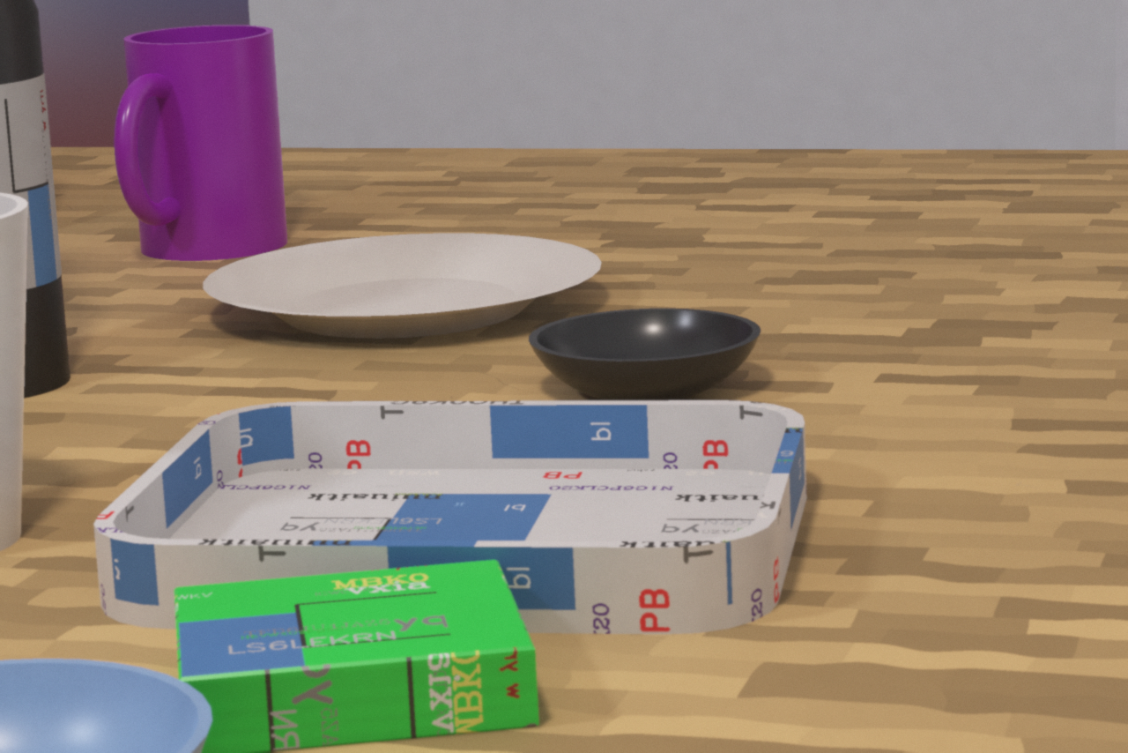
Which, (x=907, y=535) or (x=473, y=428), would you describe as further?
(x=473, y=428)

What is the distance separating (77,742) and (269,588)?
0.09m

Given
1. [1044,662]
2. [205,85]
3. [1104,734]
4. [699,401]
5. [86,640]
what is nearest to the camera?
[1104,734]

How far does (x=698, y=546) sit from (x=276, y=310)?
1.247 ft

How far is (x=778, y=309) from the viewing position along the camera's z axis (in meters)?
1.14

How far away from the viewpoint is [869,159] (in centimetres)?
147.2

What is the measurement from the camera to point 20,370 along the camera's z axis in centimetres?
86.3

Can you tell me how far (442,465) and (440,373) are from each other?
0.14m

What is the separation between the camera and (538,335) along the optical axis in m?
1.02

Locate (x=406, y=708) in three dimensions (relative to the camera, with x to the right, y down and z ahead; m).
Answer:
(-0.038, 0.080, 0.695)

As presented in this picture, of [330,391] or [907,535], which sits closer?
[907,535]

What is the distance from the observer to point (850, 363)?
104.8cm

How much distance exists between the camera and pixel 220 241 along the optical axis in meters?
1.29

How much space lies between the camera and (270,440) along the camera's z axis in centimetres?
92.6

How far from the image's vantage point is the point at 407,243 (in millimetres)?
1233

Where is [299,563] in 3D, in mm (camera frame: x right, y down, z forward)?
(-71, 50, 776)

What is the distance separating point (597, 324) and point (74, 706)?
0.40m

